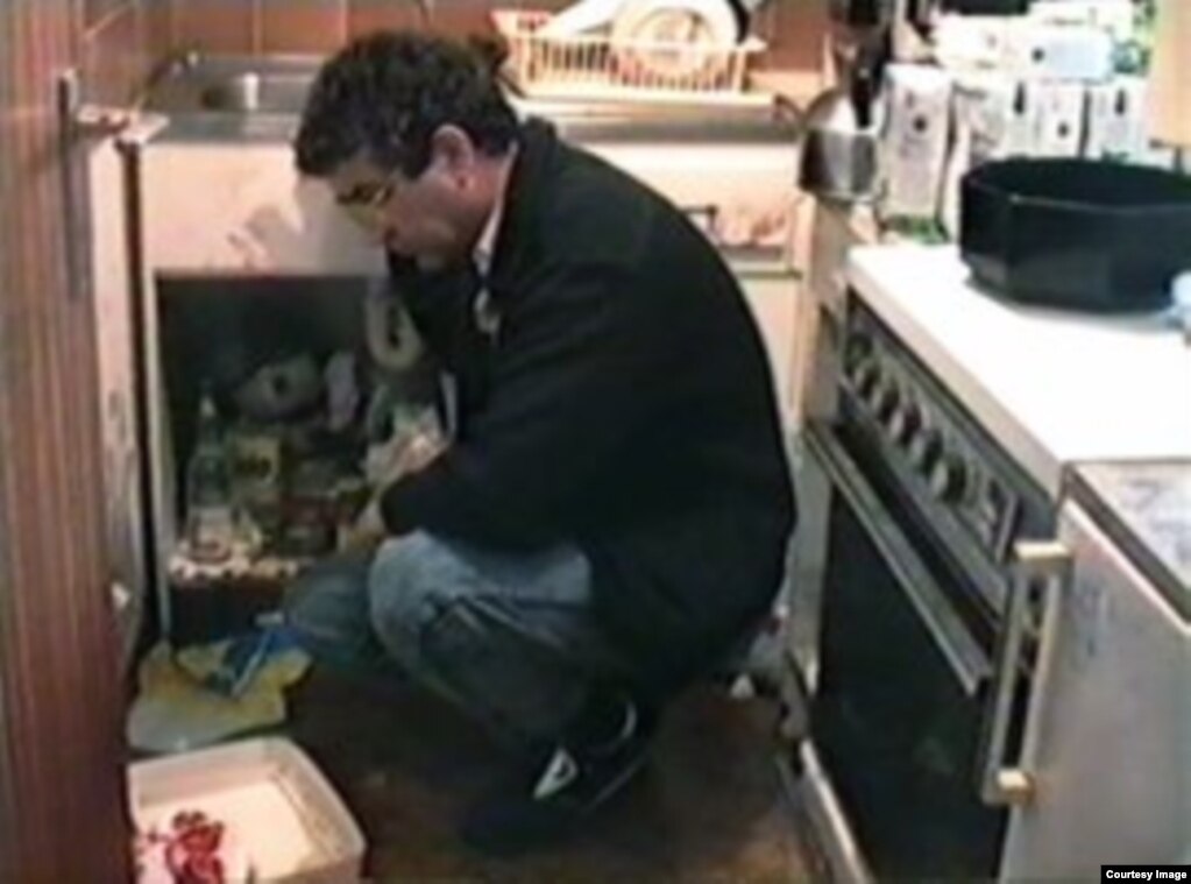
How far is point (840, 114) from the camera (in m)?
2.016
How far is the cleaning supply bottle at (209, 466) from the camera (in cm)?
243.6
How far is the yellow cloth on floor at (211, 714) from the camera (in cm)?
227.7
